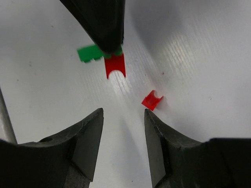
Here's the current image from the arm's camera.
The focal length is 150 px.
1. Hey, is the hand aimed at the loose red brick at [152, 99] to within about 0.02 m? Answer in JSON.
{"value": false}
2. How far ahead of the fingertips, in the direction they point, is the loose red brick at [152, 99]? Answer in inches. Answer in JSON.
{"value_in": 1.5}
